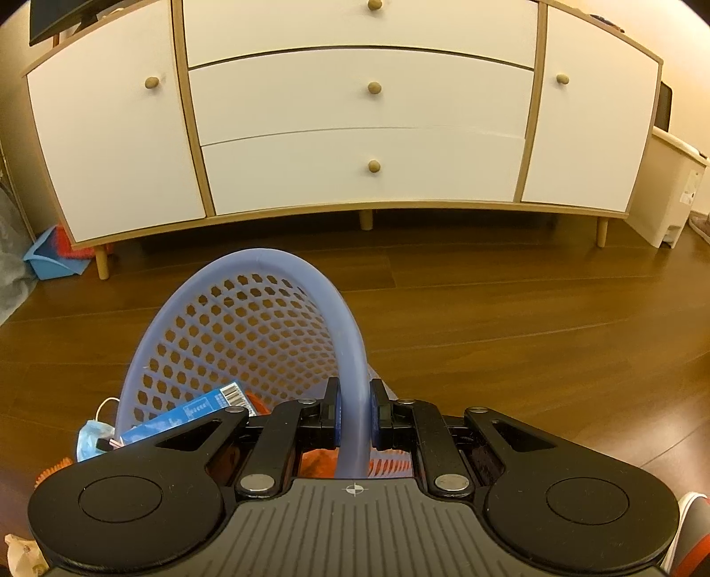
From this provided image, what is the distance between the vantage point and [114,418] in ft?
1.27

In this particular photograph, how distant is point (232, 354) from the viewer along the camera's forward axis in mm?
253

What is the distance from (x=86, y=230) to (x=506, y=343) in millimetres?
864

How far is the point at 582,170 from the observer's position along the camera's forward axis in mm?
551

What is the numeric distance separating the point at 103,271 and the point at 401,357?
28.60 inches

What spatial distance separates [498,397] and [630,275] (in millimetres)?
597

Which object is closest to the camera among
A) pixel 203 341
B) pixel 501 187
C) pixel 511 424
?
pixel 511 424

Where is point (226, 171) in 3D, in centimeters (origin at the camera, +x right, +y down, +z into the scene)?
(-22.5, -23.8, 51.7)

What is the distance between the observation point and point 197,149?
18.92 inches

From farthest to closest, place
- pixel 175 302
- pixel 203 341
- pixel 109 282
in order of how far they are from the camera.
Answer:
pixel 109 282
pixel 203 341
pixel 175 302

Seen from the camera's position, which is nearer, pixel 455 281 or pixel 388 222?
pixel 455 281

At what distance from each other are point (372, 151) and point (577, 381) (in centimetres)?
50.9

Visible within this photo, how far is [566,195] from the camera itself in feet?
1.95

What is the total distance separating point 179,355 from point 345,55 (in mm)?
474

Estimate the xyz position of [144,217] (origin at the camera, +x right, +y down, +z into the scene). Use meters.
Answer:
(-0.417, -0.179, 0.545)

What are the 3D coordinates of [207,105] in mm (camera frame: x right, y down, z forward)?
(-242, -330, 429)

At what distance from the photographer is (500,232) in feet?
2.46

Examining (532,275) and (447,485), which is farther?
(532,275)

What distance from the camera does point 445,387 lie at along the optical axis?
17.43 inches

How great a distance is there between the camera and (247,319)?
0.23 metres

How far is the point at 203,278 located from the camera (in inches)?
8.24

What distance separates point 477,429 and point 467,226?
758 mm

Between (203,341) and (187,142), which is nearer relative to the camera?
(203,341)
